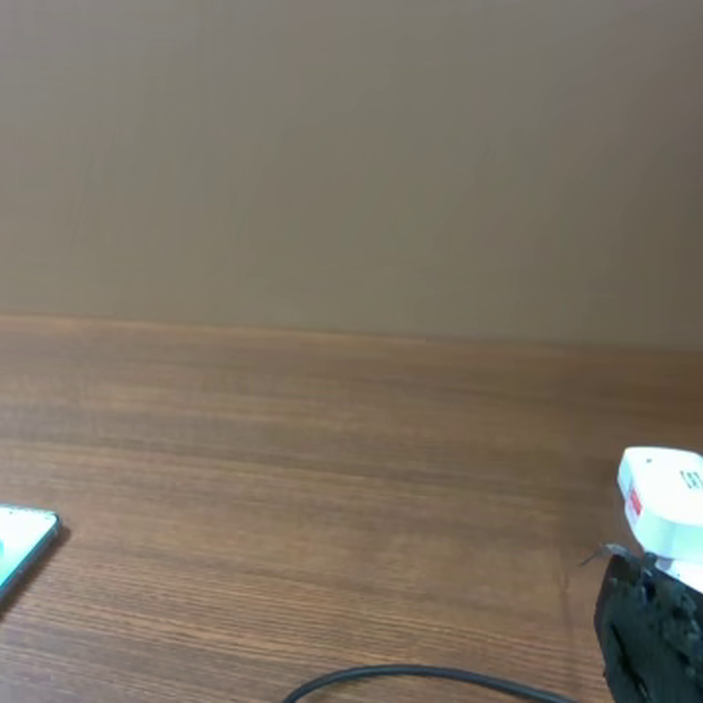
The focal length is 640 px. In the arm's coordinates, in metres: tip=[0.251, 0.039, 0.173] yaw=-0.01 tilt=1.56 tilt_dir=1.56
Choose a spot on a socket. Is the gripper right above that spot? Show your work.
Socket: at (702, 504)
Where the gripper would land: below the picture
Error right in the picture ≈ 0.198 m
Error up in the picture ≈ 0.180 m
Picture right, in the arm's axes = (cos(yaw), sin(yaw)) = (cos(-0.01), sin(-0.01)) = (1.000, -0.010)
Picture up, in the arm's axes = (-sin(yaw), cos(yaw)) = (0.010, 1.000)
Move = error right × picture right + error up × picture up = 0.198 × (1.000, -0.010) + 0.180 × (0.010, 1.000) = (0.200, 0.178) m
Target = tip + move = (0.251, 0.039) + (0.200, 0.178) = (0.451, 0.217) m
Length of the move = √(0.200² + 0.178²) = 0.268 m
Lined up (within 0.02 m)? 0.268 ≥ 0.02, so no
